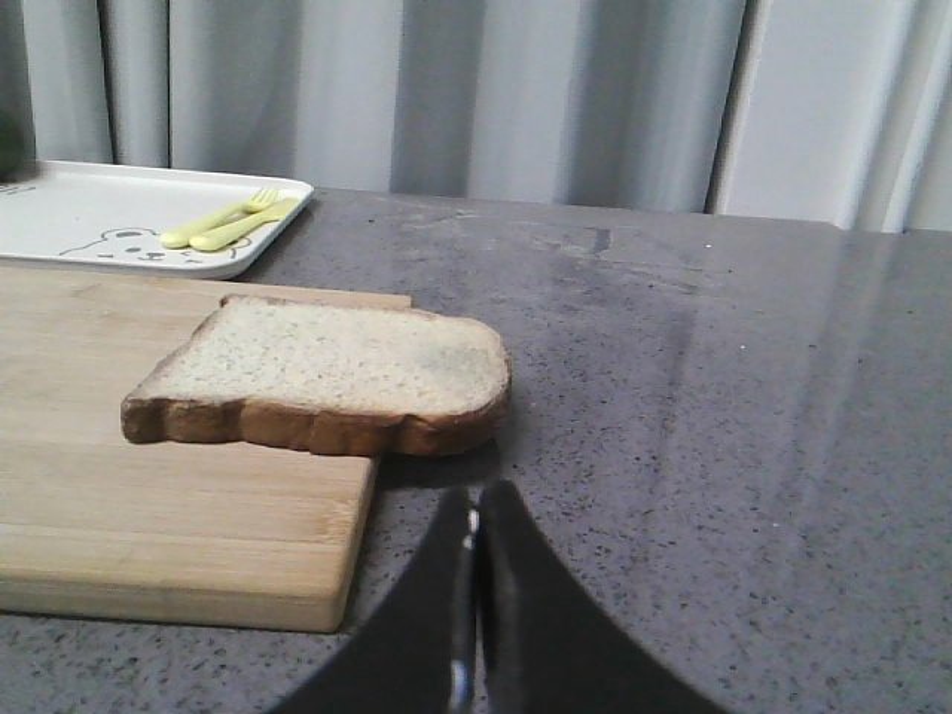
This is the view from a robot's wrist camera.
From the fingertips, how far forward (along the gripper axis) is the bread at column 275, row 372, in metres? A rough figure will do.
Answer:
0.16
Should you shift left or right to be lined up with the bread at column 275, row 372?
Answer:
left
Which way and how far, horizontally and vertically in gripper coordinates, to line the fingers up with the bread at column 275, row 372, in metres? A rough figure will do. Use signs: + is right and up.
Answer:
[-0.08, -0.04]
